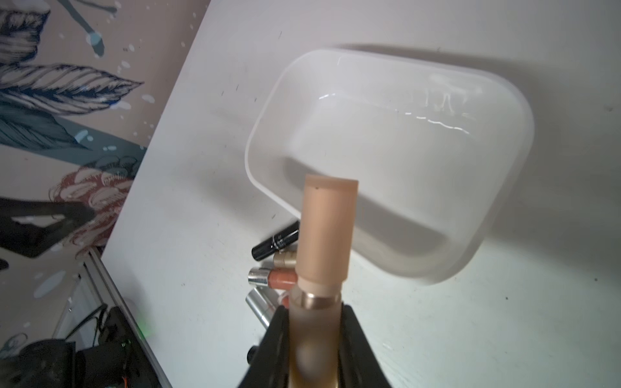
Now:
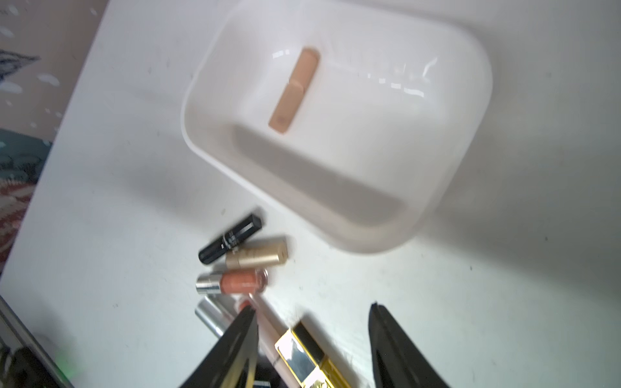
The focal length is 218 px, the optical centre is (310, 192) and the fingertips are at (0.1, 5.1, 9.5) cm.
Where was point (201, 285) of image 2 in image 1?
[252, 278]
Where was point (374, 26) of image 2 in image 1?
[413, 75]
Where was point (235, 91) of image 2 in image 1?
[288, 128]
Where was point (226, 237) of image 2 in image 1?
[275, 239]
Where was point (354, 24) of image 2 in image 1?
[394, 74]
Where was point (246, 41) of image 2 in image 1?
[299, 89]
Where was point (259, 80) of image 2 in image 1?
[308, 118]
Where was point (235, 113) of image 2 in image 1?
[286, 148]
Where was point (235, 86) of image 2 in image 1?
[288, 125]
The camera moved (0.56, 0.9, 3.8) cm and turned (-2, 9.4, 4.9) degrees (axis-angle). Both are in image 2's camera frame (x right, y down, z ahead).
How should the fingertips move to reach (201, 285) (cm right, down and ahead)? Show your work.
In image 1: (252, 278)
Lens distortion: small, but non-square pixels can throw off triangulation
Depth ≈ 23.7 cm
Right of the camera ≈ -11.8 cm
Down from the camera ≈ 9.5 cm
Offset = (right, down, depth) - fingertips = (-11.8, 9.5, 23.7) - (0.1, 5.1, 9.5) = (-11.9, 4.4, 14.2) cm
If I closed now, would that point be between the fingertips? no
